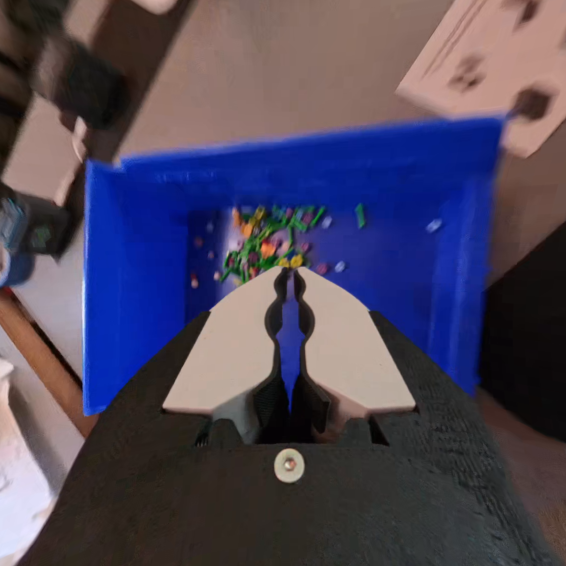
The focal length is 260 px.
Estimate how far from the lens pixel (72, 62) is. Answer in inches. Answer in JSON.
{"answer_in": 11.6}
Which of pixel (155, 535) and pixel (474, 77) is at the greater distance from the camera? Answer in JSON.
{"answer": "pixel (474, 77)"}
What is the depth value of pixel (303, 229) (inches)? Answer in JSON.
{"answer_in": 9.8}
Order pixel (299, 450) and pixel (31, 146) by distance to the camera: which is closest? Answer in JSON.
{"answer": "pixel (299, 450)"}
